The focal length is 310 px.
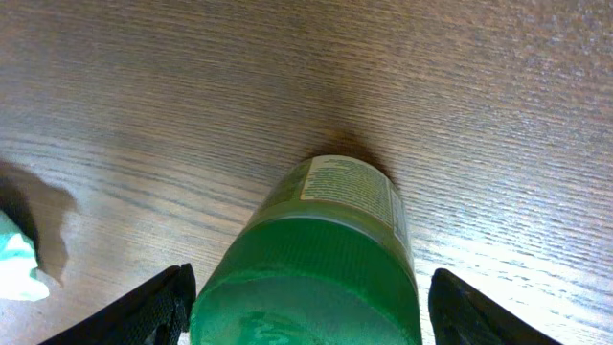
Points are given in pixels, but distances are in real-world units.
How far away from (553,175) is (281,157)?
0.119m

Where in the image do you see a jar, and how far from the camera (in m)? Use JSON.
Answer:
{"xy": [329, 230], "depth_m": 0.084}

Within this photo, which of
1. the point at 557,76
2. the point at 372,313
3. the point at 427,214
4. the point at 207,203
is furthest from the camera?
the point at 207,203

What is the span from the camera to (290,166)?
0.155m

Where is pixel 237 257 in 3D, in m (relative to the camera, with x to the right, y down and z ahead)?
(-0.018, 0.023, 0.082)

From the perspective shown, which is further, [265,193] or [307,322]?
[265,193]

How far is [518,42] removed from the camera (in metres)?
0.115

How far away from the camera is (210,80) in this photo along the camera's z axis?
147 millimetres

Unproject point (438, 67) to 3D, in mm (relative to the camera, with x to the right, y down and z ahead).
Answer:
(54, -42, 124)

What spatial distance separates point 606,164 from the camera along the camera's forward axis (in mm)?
124

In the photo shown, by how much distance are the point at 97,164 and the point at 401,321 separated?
0.185 meters

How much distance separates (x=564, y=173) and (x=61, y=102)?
9.82 inches

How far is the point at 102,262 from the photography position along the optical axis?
21.4 cm

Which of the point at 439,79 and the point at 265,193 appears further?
the point at 265,193

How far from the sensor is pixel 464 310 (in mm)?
73

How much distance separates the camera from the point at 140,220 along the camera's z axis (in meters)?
0.191

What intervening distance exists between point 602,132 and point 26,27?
267 millimetres

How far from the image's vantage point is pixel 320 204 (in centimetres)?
9.6
